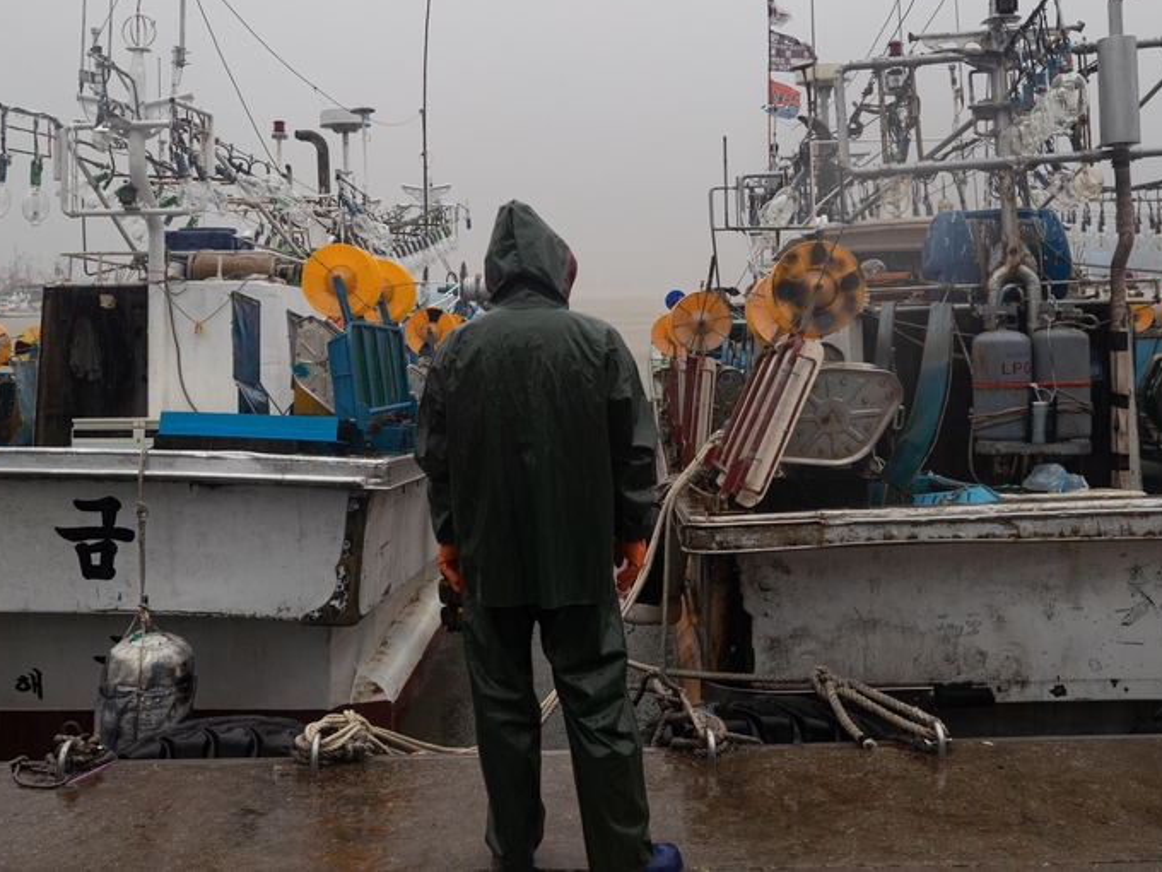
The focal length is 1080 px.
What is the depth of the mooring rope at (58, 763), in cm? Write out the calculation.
Opposite edges: (13, 780), (98, 737)
Actual size ≈ 31.0 cm
Size in pixels = √((98 − 13)² + (780 − 737)²) = 95 px
Distance from the camera = focal length × actual size / size in pixels = 1080 × 31.0 / 95 = 352.4 cm
